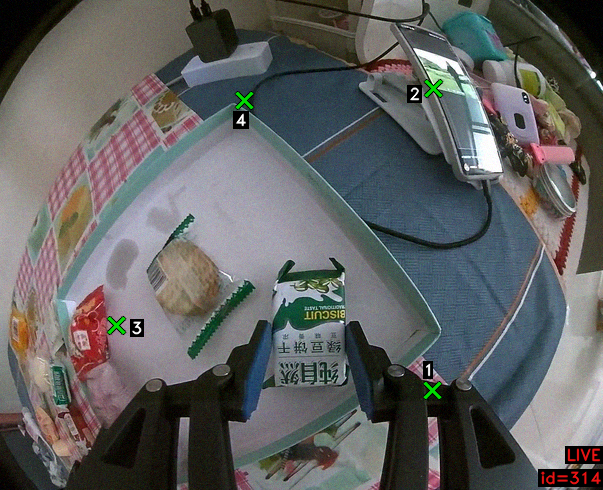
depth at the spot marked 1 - 6.6 centimetres.
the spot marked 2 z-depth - 12.0 centimetres.
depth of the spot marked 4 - 19.5 centimetres.
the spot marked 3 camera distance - 16.0 centimetres.
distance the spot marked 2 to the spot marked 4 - 18.5 centimetres.
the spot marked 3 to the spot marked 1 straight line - 24.5 centimetres.
